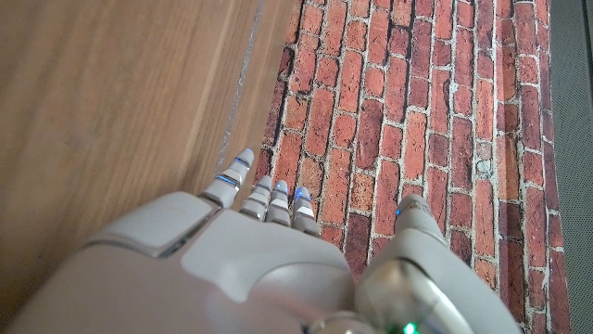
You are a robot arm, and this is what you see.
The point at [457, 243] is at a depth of 0.532 metres.
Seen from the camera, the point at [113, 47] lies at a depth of 0.096 metres.
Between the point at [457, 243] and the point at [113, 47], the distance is 0.693 metres.
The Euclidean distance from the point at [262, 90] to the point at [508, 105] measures 0.726 metres.
